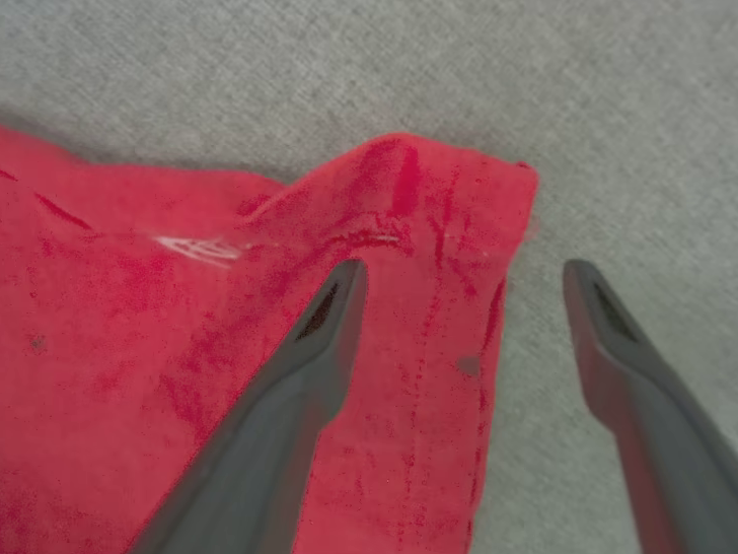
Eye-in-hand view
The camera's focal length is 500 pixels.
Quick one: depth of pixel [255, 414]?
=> 7.3 centimetres from the camera.
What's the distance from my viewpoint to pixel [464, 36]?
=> Pixel [464, 36] sits about 11.9 centimetres away.
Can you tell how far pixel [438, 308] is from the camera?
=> I'd say 13.2 centimetres.
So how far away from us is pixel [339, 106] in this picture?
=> The camera is 12.4 centimetres from pixel [339, 106].
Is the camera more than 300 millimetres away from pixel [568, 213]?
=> no
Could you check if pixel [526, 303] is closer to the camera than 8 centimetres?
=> no
